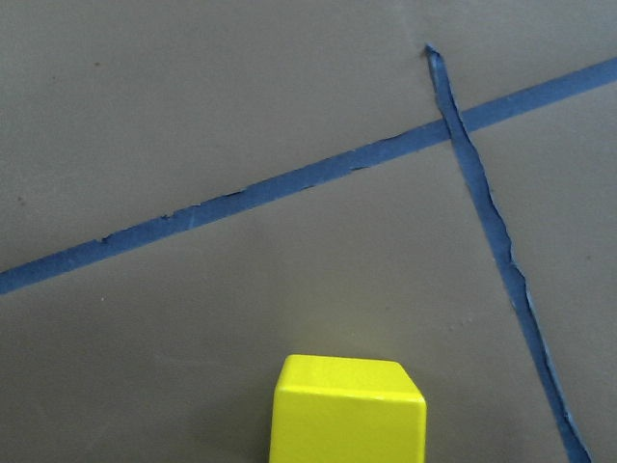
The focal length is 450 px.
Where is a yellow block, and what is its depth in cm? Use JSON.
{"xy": [343, 410], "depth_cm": 14.2}
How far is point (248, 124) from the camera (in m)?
0.200
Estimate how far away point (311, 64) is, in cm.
20.1
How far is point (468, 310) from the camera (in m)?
0.193
